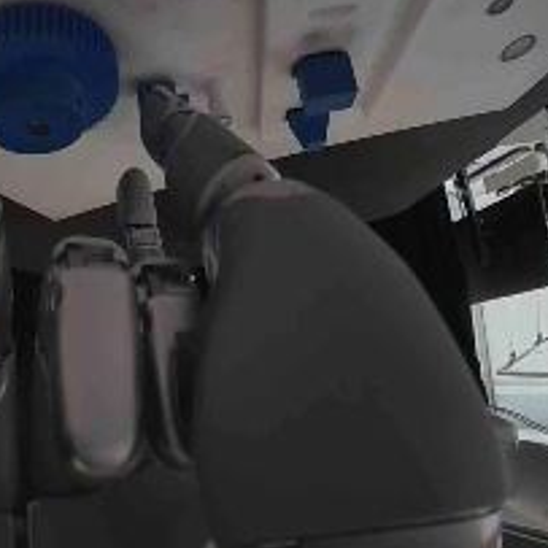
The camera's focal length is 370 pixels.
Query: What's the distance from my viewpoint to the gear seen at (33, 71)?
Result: Maybe 85 millimeters.
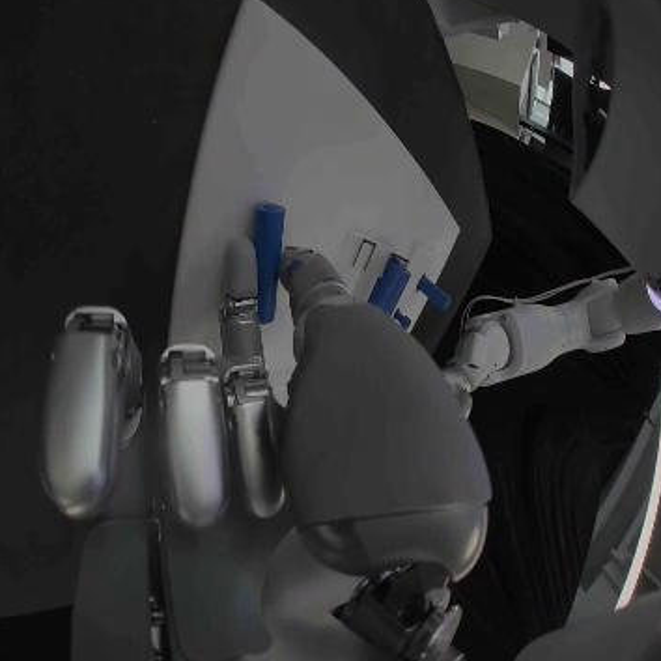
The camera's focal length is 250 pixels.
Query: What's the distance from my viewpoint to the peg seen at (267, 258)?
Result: Maybe 123 millimeters.
